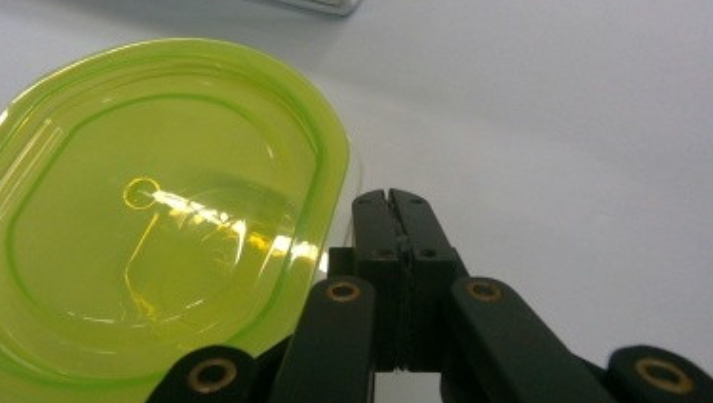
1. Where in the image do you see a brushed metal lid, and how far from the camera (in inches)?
I don't see a brushed metal lid.
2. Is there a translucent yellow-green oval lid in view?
yes
